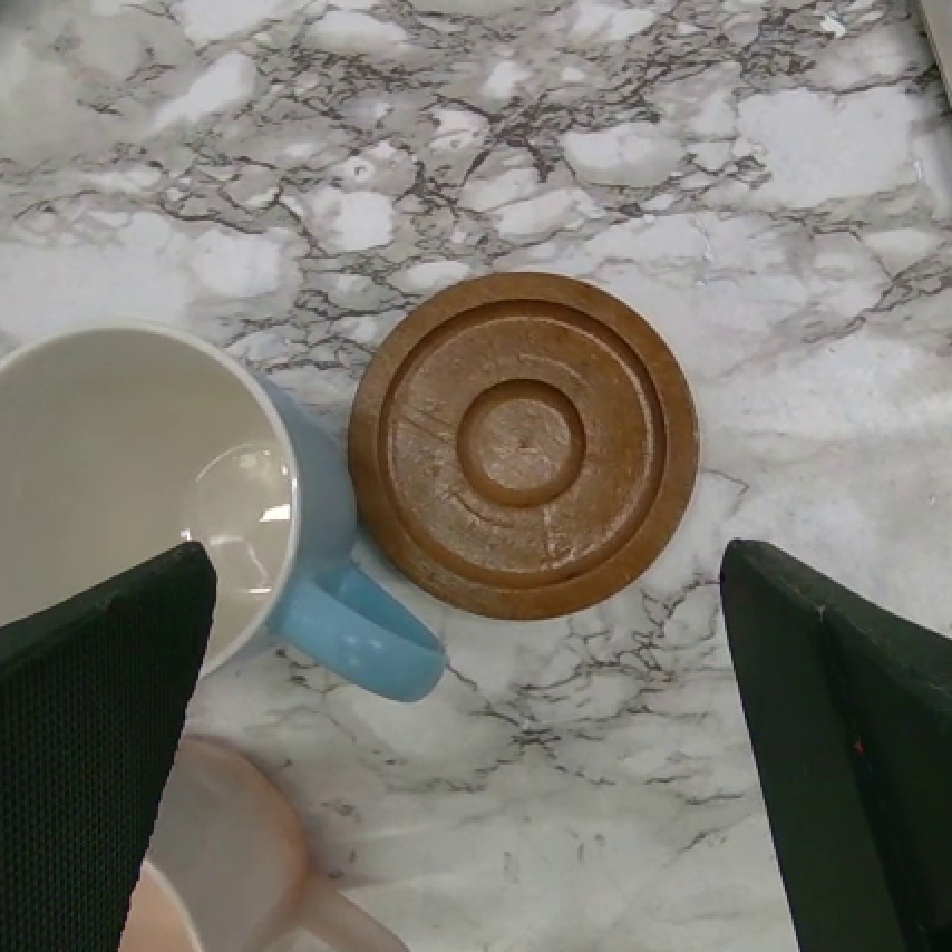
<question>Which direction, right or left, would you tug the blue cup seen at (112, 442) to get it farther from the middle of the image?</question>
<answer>left</answer>
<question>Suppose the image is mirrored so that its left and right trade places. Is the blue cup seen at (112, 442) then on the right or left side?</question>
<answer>right</answer>
